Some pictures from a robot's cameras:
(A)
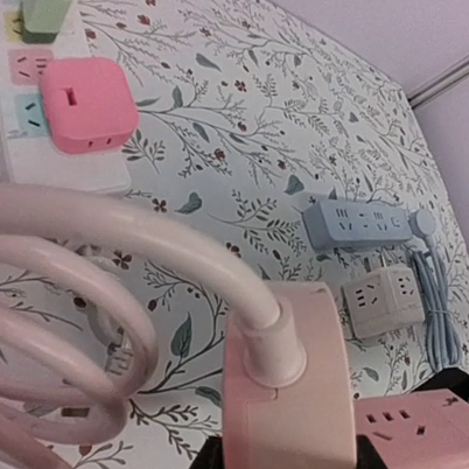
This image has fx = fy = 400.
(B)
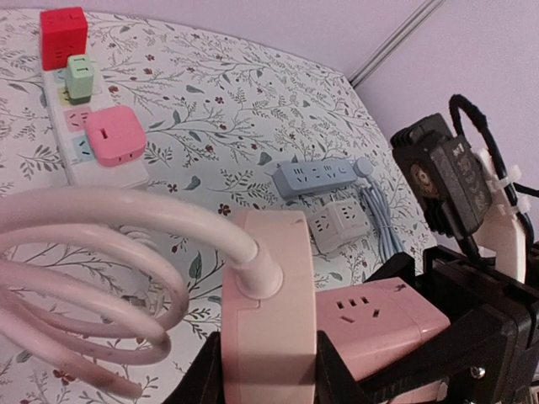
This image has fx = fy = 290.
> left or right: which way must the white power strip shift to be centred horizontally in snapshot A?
Right
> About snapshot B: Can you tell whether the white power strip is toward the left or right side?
Left
